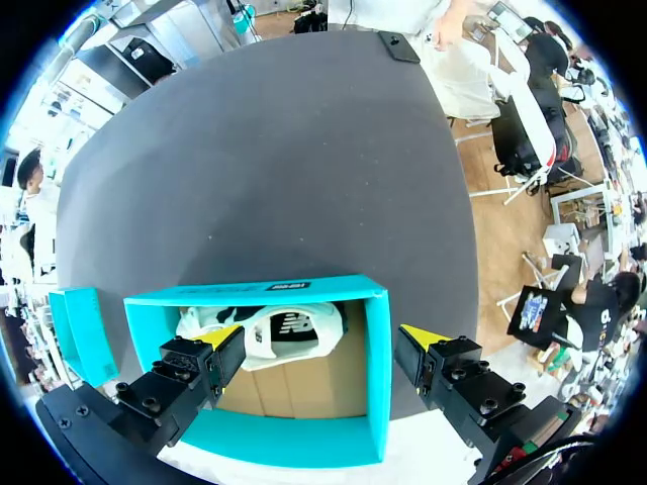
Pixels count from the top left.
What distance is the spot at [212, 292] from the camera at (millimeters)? Looks like 262 mm.
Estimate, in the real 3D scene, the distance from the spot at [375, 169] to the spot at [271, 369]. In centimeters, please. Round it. Around 40 cm.
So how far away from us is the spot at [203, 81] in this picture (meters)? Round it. It's 0.37 m away.
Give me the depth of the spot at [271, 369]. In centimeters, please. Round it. The depth is 34 cm.
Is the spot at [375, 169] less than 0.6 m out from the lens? yes
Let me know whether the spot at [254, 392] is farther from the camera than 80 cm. no
